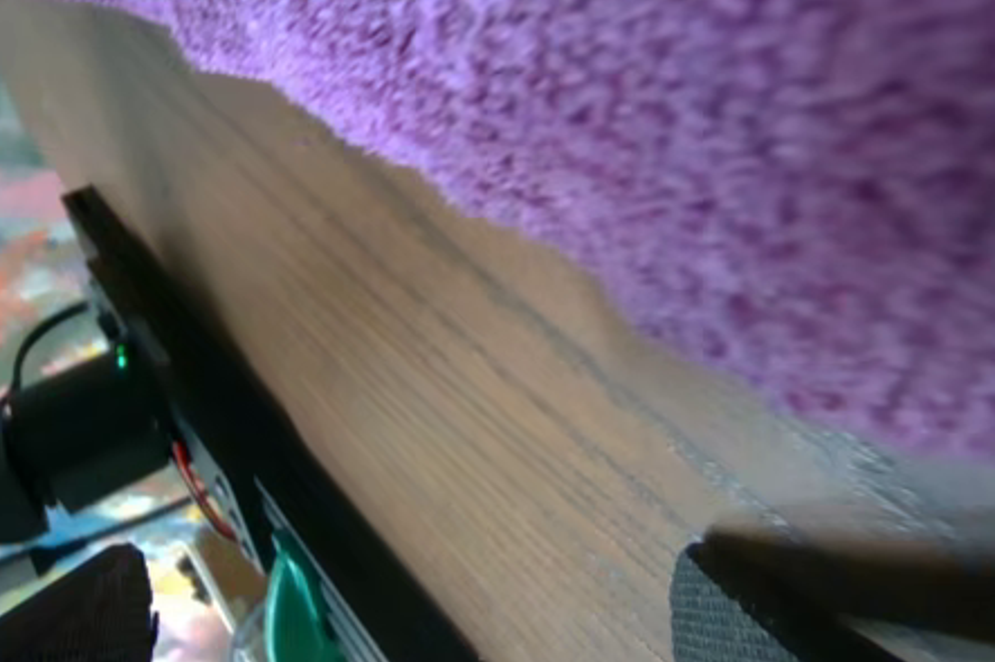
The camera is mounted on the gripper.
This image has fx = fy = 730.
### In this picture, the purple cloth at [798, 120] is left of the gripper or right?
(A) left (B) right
(B) right

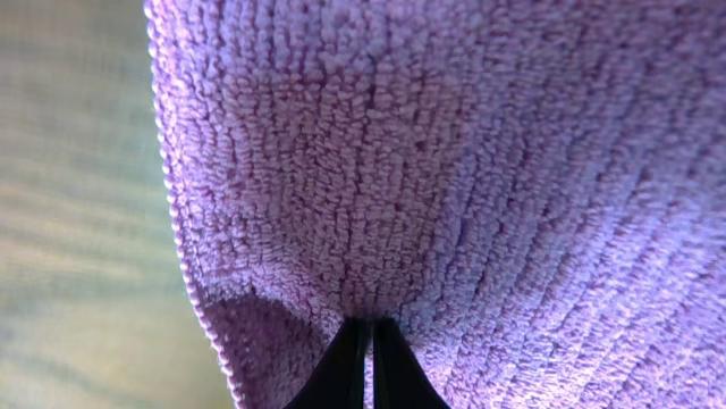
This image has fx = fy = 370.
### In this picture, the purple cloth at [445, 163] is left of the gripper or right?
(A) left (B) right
(B) right

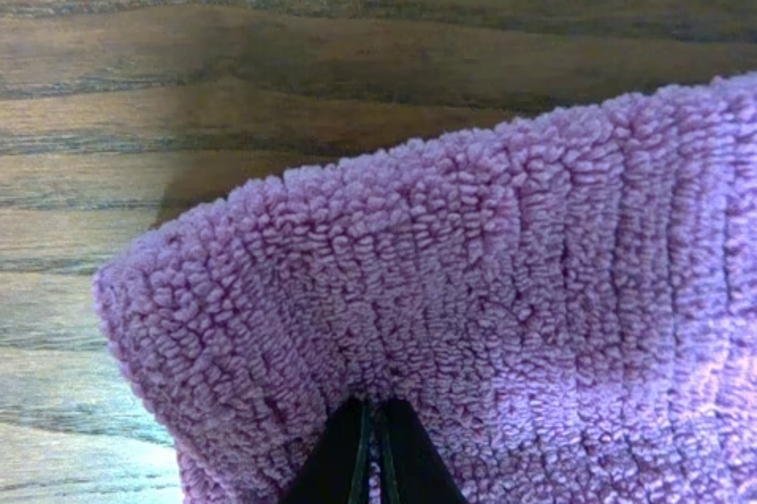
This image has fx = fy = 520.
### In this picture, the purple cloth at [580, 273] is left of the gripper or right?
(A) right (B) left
(A) right

